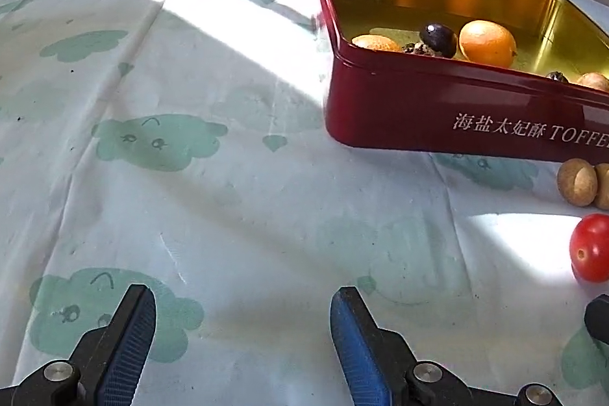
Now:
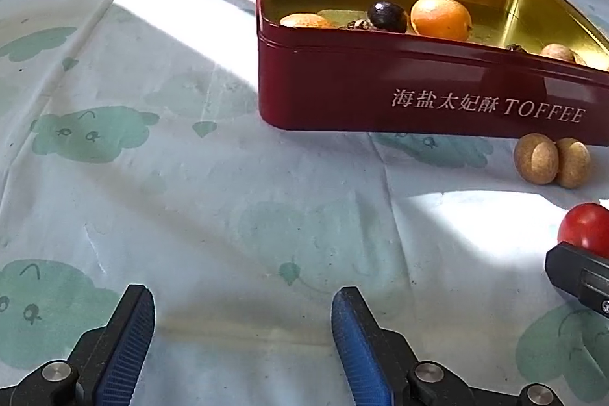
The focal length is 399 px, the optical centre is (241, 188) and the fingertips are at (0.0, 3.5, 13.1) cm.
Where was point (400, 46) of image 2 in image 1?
[458, 72]
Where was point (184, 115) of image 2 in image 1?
[252, 127]
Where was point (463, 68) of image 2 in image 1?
[512, 95]
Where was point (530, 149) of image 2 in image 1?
[573, 173]
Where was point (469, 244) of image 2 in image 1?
[521, 262]
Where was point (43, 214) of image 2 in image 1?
[112, 222]
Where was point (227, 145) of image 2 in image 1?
[299, 160]
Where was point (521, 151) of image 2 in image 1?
[565, 175]
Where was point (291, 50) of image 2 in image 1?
[365, 72]
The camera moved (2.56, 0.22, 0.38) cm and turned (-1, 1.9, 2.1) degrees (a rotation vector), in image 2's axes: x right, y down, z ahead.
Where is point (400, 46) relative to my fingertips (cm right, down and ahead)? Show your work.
Same point in image 1: (458, 72)
Lens distortion: too large to triangulate
Depth: about 14.5 cm
Right of the camera: about 6.4 cm
Down from the camera: about -5.8 cm
Offset = (right, down, depth) - fingertips = (6.4, -5.8, 14.5) - (0.0, 3.5, 13.1) = (6.4, -9.3, 1.4) cm
If I closed now, would that point be between the fingertips? no
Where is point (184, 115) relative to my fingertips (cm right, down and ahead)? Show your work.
Same point in image 1: (252, 127)
Lens distortion: small
With the camera's turn undone = (252, 127) rotated by (1, -1.9, -2.1) degrees = (236, 120)
Shift in x = 236 - 184 = 52 px
Pixels from centre = 236 - 241 = -5 px
Depth = (focal length * move right - pixels from centre * move ahead) / shift = (399 * 2.56 - (-5) * 0.38) / 52 = (1021.44 - (-1.9)) / 52 = 1023.34 / 52 = 19.7 cm
Right of the camera = (x - centre x) * depth / focal length = (184 - 241) * 19.7 / 399 = -2.8 cm
Down from the camera = (y - centre y) * depth / focal length = (115 - 188) * 19.7 / 399 = -3.6 cm
Offset = (right, down, depth) - fingertips = (-2.8, -3.6, 19.7) - (0.0, 3.5, 13.1) = (-2.8, -7.1, 6.6) cm
If I closed now, would that point be between the fingertips? no
